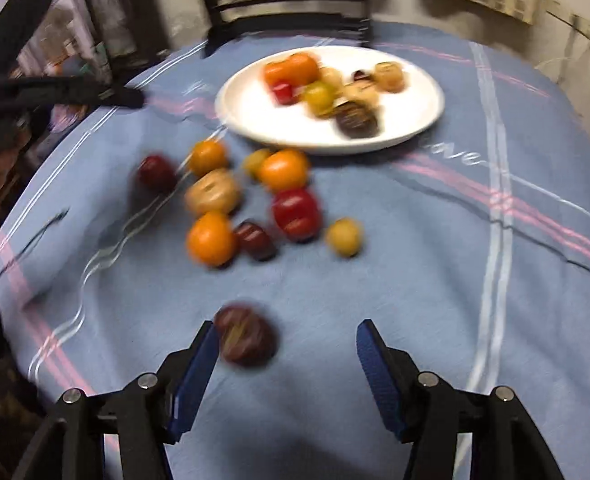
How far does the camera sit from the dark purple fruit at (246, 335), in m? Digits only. 0.151
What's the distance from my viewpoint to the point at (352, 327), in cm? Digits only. 16.6
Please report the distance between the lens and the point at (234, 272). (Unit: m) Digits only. 0.198
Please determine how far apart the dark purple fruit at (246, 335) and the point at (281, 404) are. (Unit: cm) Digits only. 4.8
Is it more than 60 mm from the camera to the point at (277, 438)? Yes
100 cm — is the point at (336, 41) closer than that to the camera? Yes
